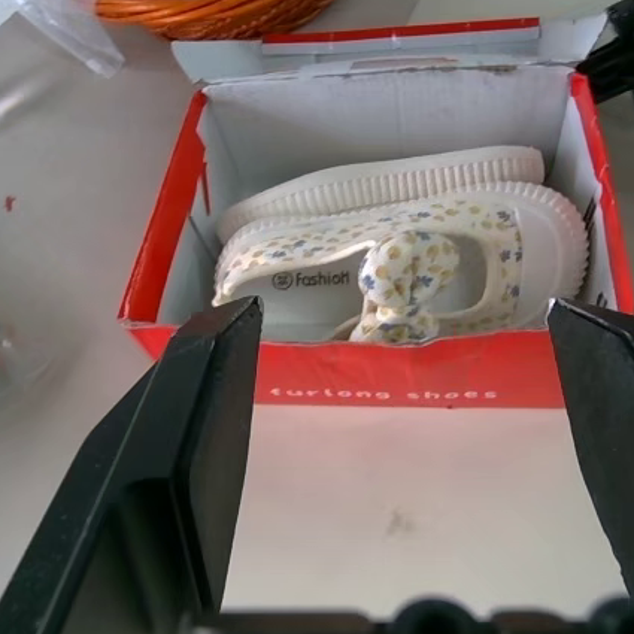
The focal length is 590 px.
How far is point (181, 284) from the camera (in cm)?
26.9
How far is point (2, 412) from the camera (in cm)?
30.6
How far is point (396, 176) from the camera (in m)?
0.273
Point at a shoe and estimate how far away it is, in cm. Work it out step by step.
Pixel: (339, 190)
Edge pixels: (222, 215), (540, 155)
Size in the image = √((540 - 222)² + (215 - 155)²) = 324 px
Real size ≈ 15.6 cm
Depth = focal length × real size / size in the image = 590 × 15.6 / 324 = 28.4 cm
